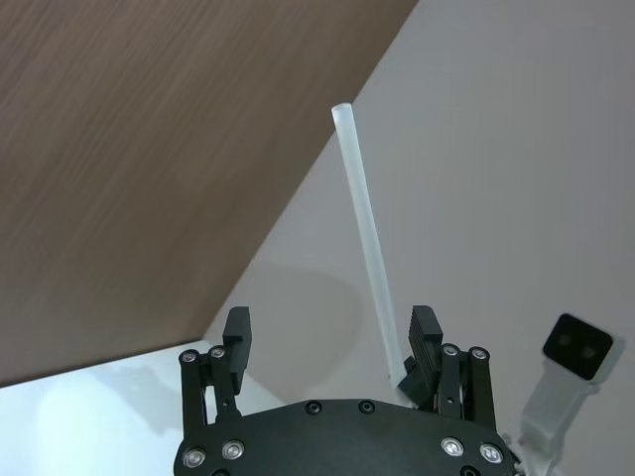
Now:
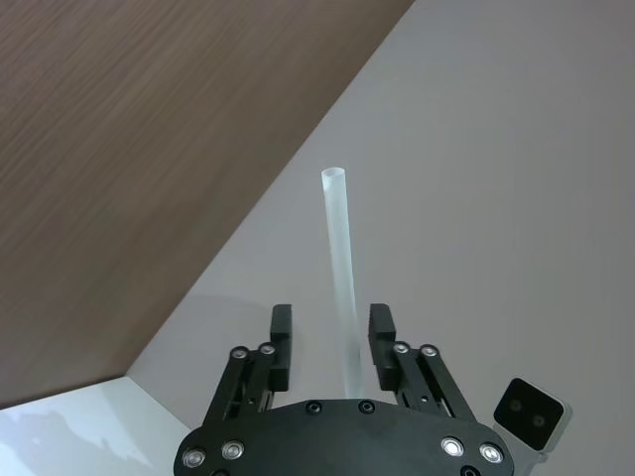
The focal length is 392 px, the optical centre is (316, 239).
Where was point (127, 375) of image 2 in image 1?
[204, 339]
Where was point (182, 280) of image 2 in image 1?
[243, 250]
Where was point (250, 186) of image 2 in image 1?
[299, 157]
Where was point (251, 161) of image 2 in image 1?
[297, 131]
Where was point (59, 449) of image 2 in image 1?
[153, 396]
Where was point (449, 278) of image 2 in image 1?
[506, 231]
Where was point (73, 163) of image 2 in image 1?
[139, 144]
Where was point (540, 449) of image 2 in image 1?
[590, 379]
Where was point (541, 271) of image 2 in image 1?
[608, 216]
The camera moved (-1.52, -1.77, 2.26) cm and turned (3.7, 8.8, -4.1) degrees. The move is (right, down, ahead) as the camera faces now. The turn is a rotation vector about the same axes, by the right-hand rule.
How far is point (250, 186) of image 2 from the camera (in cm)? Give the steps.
In image 1: (299, 157)
Lens distortion: small
With the camera's turn undone = (299, 157) rotated by (-3.7, -8.8, 4.1) degrees = (243, 179)
Shift in x = 243 - 250 = -7 px, too small to triangulate
Estimated depth ≈ 67.0 cm
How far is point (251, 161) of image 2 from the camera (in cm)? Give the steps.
In image 1: (297, 131)
Lens distortion: small
With the camera's turn undone = (297, 131) rotated by (-3.7, -8.8, 4.1) degrees = (244, 153)
Shift in y = 153 - 161 = -8 px, too small to triangulate
Estimated depth ≈ 61.4 cm
